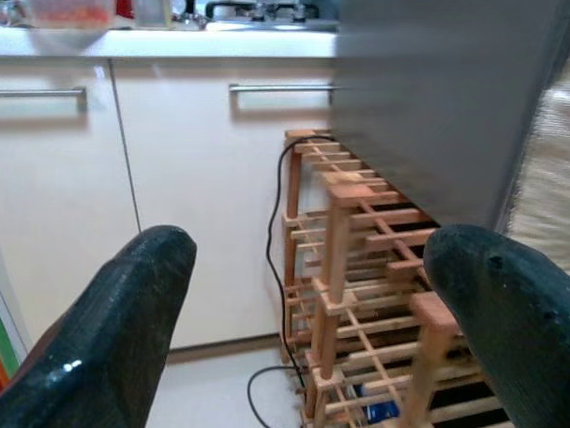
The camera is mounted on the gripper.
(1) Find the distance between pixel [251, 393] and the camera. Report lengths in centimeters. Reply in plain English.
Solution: Pixel [251, 393] has a depth from the camera of 90.1 cm.
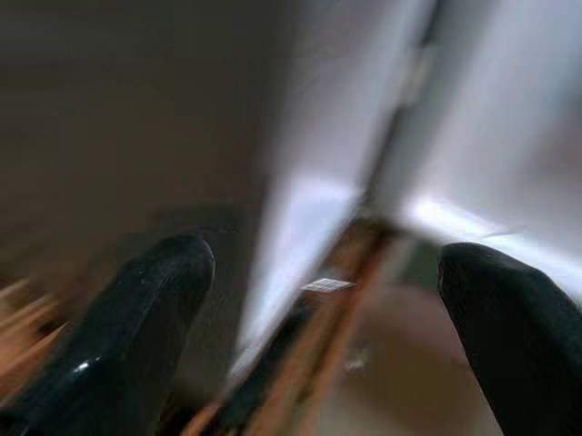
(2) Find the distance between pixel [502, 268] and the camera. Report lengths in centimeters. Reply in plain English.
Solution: Pixel [502, 268] has a depth from the camera of 7.7 cm.
